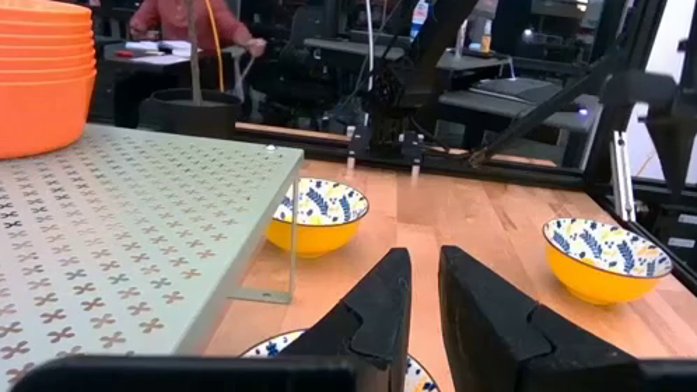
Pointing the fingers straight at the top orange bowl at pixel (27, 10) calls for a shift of 20.7 cm left and 6.4 cm up.
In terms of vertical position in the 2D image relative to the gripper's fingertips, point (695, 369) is further down.
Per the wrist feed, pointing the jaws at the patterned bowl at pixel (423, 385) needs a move down.
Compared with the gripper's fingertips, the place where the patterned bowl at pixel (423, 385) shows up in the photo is lower.
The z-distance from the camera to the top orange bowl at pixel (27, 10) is 24.6 cm.
